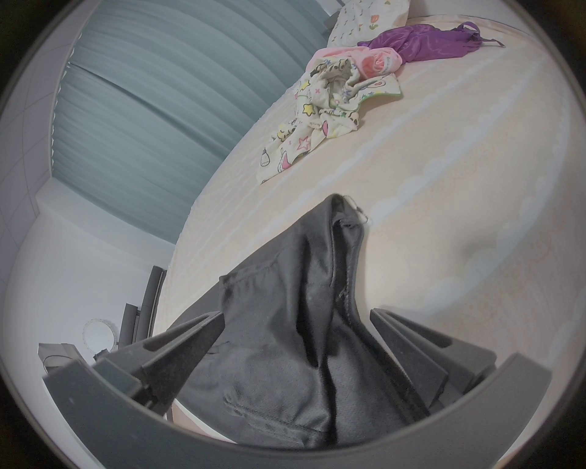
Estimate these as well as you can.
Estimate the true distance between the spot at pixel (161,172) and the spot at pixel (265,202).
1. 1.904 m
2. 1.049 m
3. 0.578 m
1

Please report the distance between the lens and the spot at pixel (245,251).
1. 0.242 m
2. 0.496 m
1

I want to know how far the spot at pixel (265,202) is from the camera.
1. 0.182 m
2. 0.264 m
2

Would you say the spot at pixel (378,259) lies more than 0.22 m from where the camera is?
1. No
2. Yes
1

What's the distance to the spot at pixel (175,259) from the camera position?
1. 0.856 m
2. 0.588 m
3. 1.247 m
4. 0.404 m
1

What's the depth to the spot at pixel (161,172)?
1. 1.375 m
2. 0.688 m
1

